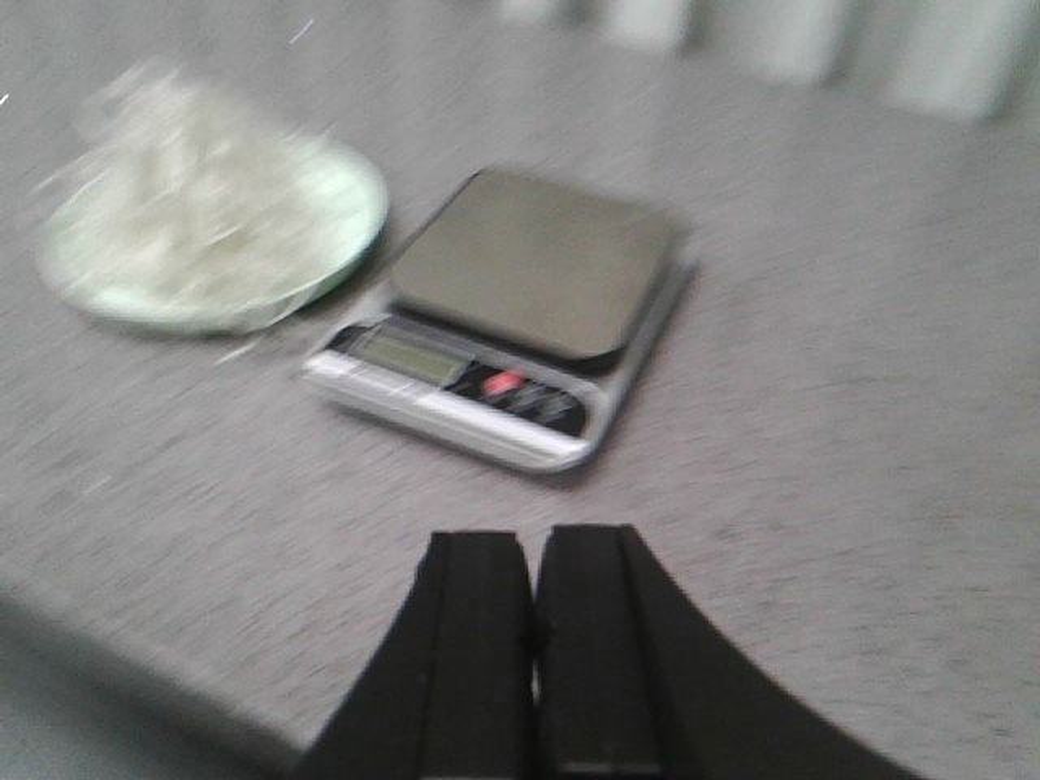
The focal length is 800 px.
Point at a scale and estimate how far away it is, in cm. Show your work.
Location: (499, 342)
Edges: (400, 253), (633, 379)
Size in the image = sqrt((633 - 400)^2 + (379 - 253)^2) = 265 px
True size ≈ 14.1 cm
Distance from the camera = focal length * true size / size in the image = 800 * 14.1 / 265 = 42.6 cm
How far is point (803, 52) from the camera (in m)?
0.70
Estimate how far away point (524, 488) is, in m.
0.36
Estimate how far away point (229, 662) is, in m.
0.30
